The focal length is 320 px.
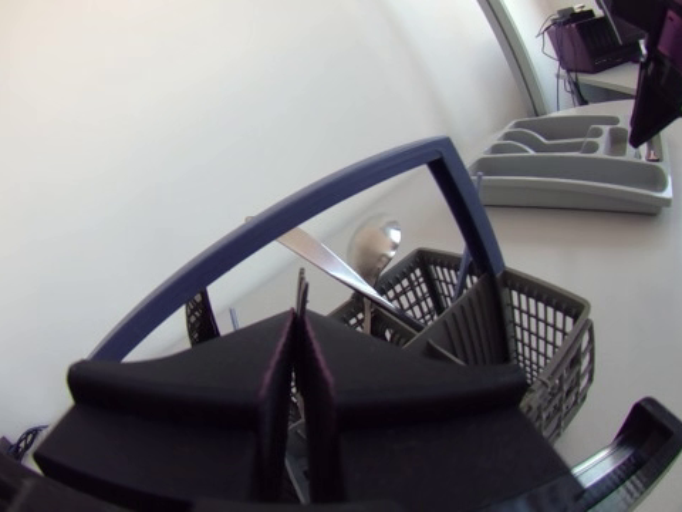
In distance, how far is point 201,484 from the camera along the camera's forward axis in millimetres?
33

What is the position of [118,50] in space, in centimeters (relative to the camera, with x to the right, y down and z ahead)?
(-43.7, -41.4, 43.5)

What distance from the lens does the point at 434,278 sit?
0.248m

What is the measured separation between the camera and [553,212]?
375mm

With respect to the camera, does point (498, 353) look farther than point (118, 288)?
No

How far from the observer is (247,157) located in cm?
61.3

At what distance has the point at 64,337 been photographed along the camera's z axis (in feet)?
1.569

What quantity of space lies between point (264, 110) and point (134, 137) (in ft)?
0.909

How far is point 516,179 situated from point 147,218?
0.637m

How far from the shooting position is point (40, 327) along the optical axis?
446mm

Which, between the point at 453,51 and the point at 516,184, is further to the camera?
the point at 453,51

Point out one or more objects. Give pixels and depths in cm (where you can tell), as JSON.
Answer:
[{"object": "silver knife blade", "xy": [331, 262], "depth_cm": 22.3}, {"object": "blue hoop handle", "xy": [324, 199]}, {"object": "spoon", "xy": [381, 233], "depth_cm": 24.0}]

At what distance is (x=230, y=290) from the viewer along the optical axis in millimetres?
639

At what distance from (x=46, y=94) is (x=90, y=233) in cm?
31.8

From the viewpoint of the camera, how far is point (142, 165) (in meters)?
0.517

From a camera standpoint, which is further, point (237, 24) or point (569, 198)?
point (237, 24)

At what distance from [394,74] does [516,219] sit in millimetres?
547

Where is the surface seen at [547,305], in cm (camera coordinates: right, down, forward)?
(11.5, 2.9, 15.0)
